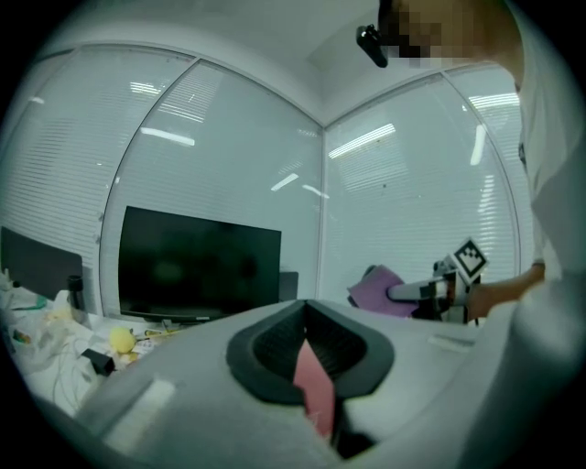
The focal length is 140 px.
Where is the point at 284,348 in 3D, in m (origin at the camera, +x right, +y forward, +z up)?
(-0.009, 0.074, -0.075)

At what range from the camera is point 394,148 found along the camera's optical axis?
70.3 centimetres

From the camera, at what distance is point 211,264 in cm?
44.3

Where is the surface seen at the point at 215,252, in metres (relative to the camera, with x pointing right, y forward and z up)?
(-0.300, 0.456, -0.071)

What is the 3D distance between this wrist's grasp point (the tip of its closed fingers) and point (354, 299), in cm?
19.8

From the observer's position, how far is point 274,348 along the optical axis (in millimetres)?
65

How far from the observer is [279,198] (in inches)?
33.50

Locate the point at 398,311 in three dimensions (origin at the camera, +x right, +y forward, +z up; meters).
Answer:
(0.185, 0.201, -0.146)

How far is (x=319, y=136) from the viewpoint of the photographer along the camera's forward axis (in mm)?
1159

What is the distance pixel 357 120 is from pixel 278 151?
2.446ft

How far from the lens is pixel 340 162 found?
102.3 cm

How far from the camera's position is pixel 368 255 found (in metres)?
0.784

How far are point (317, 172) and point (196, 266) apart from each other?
1058 mm

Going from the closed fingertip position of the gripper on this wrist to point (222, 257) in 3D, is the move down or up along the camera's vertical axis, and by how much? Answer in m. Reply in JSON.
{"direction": "down", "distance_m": 0.039}

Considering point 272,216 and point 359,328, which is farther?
point 272,216

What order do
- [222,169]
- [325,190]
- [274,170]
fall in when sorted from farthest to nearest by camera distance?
1. [325,190]
2. [274,170]
3. [222,169]

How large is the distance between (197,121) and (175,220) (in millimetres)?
593

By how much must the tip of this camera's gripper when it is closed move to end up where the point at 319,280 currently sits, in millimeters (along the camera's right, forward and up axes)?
(150, 909, -313)

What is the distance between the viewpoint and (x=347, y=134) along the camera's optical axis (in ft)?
3.256

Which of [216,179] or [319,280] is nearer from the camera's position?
[216,179]

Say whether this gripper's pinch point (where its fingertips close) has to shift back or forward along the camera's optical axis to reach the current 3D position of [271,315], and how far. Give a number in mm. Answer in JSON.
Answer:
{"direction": "back", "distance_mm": 29}

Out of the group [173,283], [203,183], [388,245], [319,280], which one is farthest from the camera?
[319,280]

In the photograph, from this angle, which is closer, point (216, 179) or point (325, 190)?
point (216, 179)

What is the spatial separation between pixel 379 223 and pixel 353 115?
3.265 feet

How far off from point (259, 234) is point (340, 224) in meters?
0.617

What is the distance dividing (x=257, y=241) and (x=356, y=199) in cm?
70.8

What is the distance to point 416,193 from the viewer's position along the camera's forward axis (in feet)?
1.988
